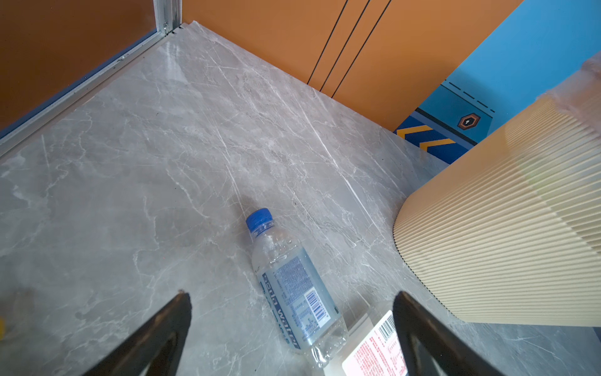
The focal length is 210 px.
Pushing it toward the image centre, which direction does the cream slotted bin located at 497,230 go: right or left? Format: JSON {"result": "left"}
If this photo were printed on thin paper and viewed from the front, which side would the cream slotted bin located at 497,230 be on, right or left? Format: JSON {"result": "right"}
